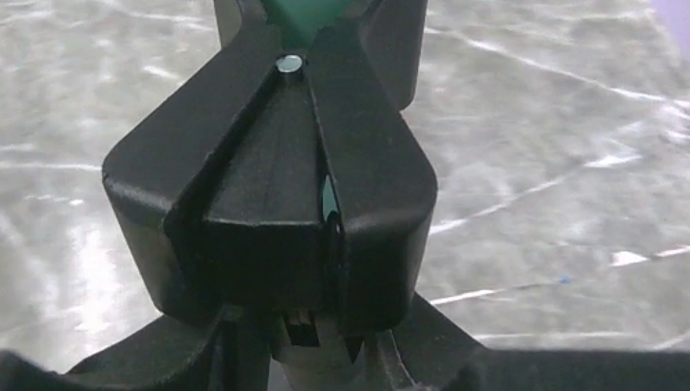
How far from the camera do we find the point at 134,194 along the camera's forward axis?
71 millimetres

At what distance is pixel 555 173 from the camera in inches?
13.39

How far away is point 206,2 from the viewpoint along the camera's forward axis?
0.42 meters

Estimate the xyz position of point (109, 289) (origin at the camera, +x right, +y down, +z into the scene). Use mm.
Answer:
(-126, 50, 321)

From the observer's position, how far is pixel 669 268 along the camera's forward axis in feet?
1.02

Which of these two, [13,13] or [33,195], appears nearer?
[33,195]

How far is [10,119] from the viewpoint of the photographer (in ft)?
1.24

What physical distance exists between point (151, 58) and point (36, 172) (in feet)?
0.34

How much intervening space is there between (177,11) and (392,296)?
0.38 meters

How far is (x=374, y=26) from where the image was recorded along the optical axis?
0.328 ft

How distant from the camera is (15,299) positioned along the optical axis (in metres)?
0.32

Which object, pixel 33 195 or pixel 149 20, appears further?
pixel 149 20

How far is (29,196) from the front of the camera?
1.149 feet

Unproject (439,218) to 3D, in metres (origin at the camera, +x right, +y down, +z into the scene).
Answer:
(0.052, 0.013, 0.331)

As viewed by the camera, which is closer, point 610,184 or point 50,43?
point 610,184

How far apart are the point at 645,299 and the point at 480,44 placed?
18.3cm

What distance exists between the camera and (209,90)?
0.08m

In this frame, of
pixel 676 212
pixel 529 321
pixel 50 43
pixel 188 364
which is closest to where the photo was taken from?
pixel 188 364

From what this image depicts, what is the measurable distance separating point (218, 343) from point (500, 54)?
0.34 metres

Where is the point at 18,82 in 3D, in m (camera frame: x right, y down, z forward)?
(-0.217, -0.075, 0.392)

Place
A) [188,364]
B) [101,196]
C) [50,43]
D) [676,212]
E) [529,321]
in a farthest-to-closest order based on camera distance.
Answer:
[50,43] → [101,196] → [676,212] → [529,321] → [188,364]

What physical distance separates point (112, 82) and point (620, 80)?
0.32m

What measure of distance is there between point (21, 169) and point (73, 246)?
6.8 centimetres
